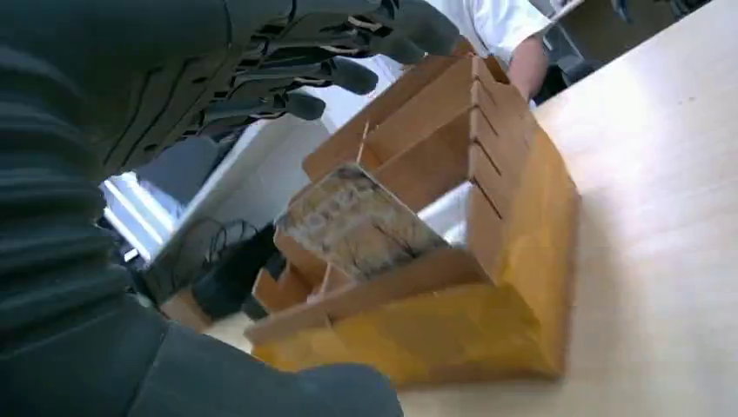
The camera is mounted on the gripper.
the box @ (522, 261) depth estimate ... 13.9 cm
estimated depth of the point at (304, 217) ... 14.5 cm
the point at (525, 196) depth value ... 16.7 cm
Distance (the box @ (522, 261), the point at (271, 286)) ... 18.7 cm
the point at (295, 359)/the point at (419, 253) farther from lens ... The point at (295, 359)
